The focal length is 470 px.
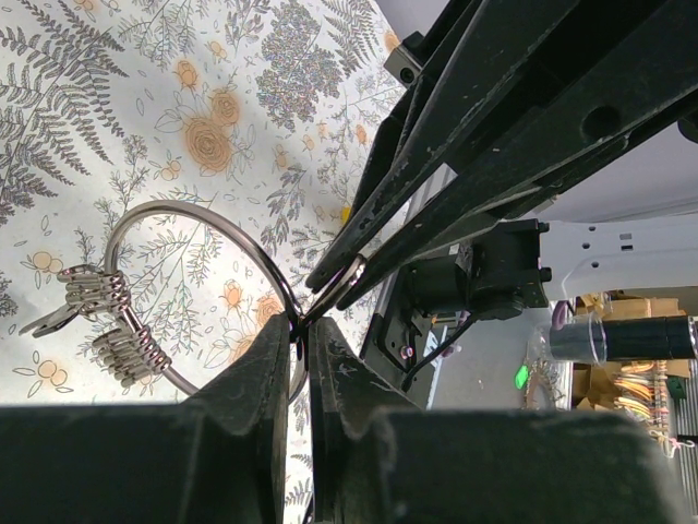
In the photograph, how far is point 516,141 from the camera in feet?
0.390

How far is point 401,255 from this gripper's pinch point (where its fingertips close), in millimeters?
39

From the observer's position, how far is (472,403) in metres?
0.614

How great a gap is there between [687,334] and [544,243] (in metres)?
0.466

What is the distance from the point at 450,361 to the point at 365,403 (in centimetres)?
53.7

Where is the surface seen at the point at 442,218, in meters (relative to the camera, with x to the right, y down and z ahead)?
(0.024, -0.011, 0.127)

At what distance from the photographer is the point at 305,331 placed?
4.98 inches

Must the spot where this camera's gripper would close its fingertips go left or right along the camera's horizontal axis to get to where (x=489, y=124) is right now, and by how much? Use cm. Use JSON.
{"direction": "right", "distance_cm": 5.1}

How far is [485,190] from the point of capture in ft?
0.406

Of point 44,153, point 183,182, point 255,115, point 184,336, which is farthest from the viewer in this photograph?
point 255,115

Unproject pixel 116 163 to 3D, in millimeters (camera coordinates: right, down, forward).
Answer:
(-153, -65, 295)

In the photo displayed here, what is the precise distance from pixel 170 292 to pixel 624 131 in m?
0.274

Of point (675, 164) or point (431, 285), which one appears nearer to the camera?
point (431, 285)

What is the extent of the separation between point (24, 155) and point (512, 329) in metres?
0.684

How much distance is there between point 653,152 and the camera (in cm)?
68.7

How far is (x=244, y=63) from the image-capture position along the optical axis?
0.403 meters

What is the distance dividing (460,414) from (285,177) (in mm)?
401

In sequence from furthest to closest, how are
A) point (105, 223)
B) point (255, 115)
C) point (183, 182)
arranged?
point (255, 115)
point (183, 182)
point (105, 223)

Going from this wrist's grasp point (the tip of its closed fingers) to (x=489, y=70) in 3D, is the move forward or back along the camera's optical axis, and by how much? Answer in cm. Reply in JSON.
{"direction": "back", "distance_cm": 3.0}

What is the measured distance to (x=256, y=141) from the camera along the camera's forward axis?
1.310 ft

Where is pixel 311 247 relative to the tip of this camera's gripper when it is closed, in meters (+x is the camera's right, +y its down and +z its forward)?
(-0.021, -0.034, 0.281)

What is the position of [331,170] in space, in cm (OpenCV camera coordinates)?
(-1.9, -9.1, 47.3)

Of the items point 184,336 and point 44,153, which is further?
point 184,336

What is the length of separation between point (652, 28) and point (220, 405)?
0.383 feet

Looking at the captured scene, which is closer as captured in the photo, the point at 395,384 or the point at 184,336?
the point at 184,336

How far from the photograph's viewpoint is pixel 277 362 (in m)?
0.096

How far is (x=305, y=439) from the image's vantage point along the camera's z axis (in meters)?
0.384
